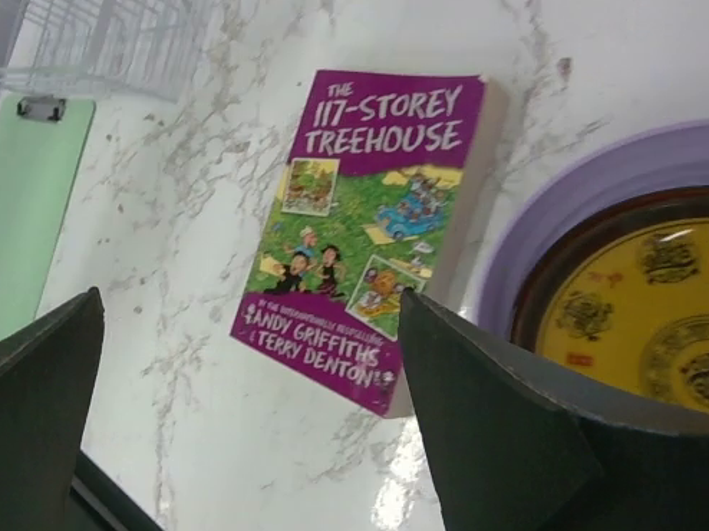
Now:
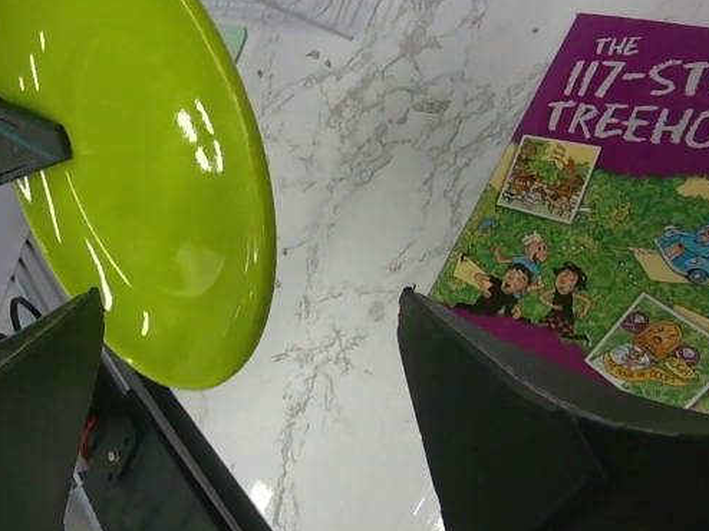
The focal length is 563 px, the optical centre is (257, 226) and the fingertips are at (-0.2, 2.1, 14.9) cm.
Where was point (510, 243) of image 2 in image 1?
[292, 237]
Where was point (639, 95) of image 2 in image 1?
[356, 121]
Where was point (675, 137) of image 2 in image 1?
[377, 146]
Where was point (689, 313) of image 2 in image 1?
[397, 261]
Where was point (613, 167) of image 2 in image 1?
[347, 172]
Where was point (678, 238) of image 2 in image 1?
[386, 213]
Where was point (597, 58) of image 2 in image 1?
[330, 99]
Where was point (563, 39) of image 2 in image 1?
[310, 88]
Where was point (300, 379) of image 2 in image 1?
[165, 385]
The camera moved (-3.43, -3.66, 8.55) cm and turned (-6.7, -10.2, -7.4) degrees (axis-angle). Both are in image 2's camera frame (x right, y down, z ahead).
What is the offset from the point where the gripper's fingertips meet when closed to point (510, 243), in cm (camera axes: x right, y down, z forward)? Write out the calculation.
In image 1: (292, 237)
Lens distortion: small
With the camera's turn undone = (292, 237) rotated by (6.7, 10.2, 7.4) degrees = (398, 182)
Parallax in x = 398 - 510 = -112 px
Pixels from centre = 398 - 257 = 141 px
Depth = (focal length × move right - pixels from centre × move ahead) / parallax = (563 × (-3.43) - 141 × 8.55) / (-112) = (-1931.09 - 1205.55) / (-112) = -3136.64 / (-112) = 28.0 cm
Right of the camera = (x - centre x) × depth / focal length = (510 - 257) × 28.0 / 563 = 12.6 cm
Down from the camera = (y - centre y) × depth / focal length = (243 - 226) × 28.0 / 563 = 0.8 cm
From the fingertips = (right, down, depth) - fingertips = (12.6, 0.8, 28.0) - (-0.2, 2.1, 14.9) = (12.8, -1.3, 13.1) cm
Between the fingers? no
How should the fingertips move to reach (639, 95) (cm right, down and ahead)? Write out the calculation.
In image 1: (356, 121)
Lens distortion: small
With the camera's turn undone = (356, 121) rotated by (6.7, 10.2, 7.4) degrees = (487, 65)
Parallax in x = 487 - 639 = -152 px
Pixels from centre = 487 - 257 = 230 px
Depth = (focal length × move right - pixels from centre × move ahead) / parallax = (563 × (-3.43) - 230 × 8.55) / (-152) = (-1931.09 - 1966.5) / (-152) = -3897.59 / (-152) = 25.6 cm
Right of the camera ≈ 17.6 cm
Down from the camera ≈ -6.1 cm
From the fingertips = (right, down, depth) - fingertips = (17.6, -6.1, 25.6) - (-0.2, 2.1, 14.9) = (17.8, -8.2, 10.7) cm
Between the fingers? no
